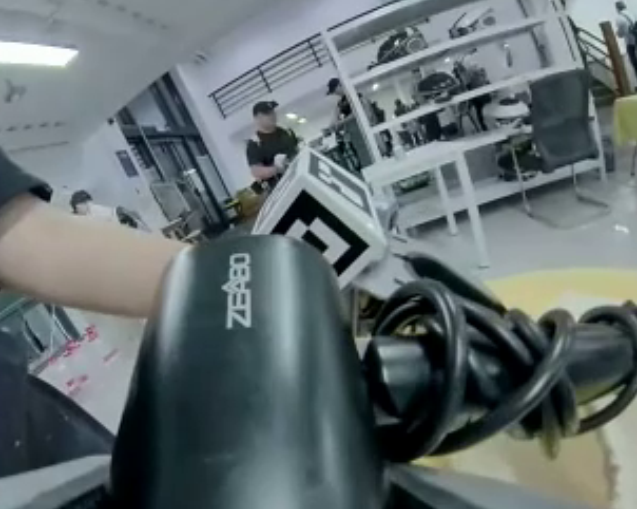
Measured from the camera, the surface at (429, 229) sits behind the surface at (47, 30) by 138 cm.
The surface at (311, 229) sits 19 cm from the camera.
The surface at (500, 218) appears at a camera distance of 280 cm.
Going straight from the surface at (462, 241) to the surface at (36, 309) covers 427 cm.
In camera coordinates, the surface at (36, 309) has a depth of 259 cm.
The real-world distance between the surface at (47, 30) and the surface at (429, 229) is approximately 382 cm.
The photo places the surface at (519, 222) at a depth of 258 cm.
